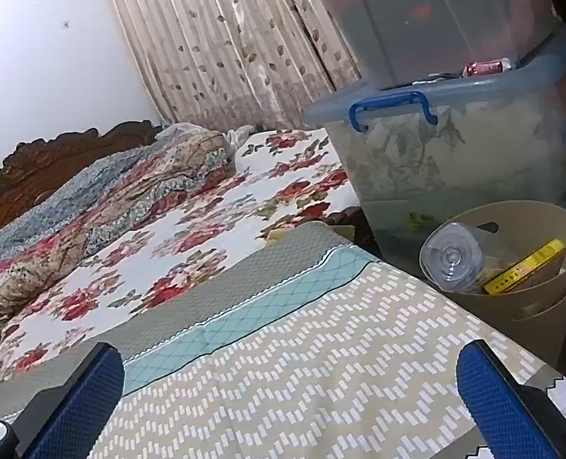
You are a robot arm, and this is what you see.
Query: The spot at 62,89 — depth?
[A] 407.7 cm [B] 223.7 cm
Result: B
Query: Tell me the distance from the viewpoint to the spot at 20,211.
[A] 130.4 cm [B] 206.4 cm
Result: B
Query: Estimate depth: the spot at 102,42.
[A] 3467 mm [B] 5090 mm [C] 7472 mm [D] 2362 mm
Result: D
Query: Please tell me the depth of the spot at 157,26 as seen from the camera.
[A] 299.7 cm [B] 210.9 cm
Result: B
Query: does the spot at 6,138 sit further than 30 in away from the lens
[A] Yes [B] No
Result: A
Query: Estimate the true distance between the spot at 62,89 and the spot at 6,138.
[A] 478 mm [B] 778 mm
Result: A
